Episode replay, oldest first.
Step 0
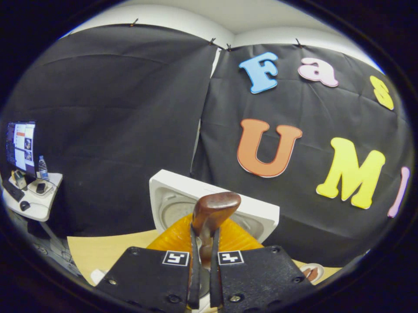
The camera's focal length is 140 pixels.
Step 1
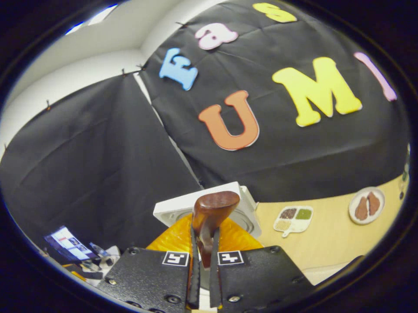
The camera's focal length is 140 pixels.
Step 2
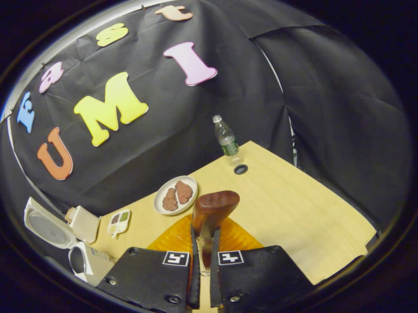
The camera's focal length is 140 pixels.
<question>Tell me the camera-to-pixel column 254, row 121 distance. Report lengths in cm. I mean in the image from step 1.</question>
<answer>Roughly 62.9 cm from the viewpoint.</answer>
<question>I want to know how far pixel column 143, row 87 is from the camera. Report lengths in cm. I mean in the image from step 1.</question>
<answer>Close to 81.9 cm.</answer>
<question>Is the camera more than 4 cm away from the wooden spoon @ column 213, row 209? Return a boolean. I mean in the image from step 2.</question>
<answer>true</answer>
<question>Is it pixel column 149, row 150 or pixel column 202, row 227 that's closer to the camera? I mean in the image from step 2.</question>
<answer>The nearer one is pixel column 202, row 227.</answer>
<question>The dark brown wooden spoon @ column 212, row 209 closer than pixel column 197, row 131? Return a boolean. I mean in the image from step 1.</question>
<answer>true</answer>
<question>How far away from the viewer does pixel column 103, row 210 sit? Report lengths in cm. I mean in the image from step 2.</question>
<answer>It's roughly 62.5 cm from the lens.</answer>
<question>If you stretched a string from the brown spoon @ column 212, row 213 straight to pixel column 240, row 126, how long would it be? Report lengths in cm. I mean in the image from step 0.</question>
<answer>roughly 69.2 cm</answer>
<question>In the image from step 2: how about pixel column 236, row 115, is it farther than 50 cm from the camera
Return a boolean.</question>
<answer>true</answer>
